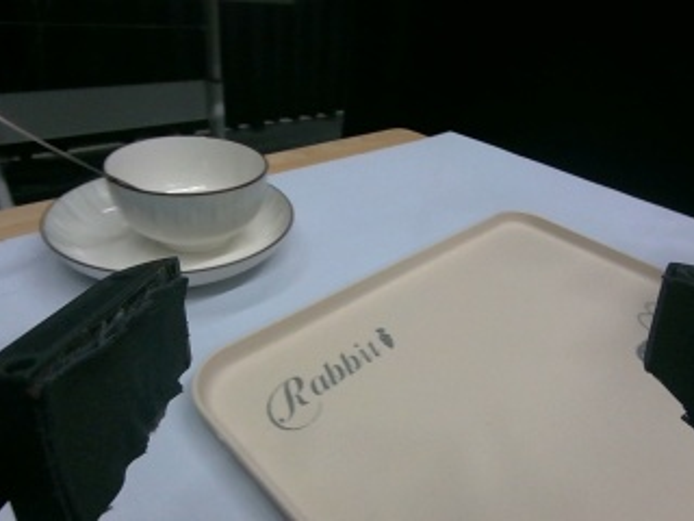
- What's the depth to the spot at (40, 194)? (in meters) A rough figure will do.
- 1.74 m
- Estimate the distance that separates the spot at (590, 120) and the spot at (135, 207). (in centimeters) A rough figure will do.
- 104 cm
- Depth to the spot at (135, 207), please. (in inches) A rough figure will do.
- 13 in
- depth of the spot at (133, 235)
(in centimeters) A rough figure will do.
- 38 cm
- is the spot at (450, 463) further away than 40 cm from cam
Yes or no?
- no
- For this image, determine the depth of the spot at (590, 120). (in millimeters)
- 1043 mm
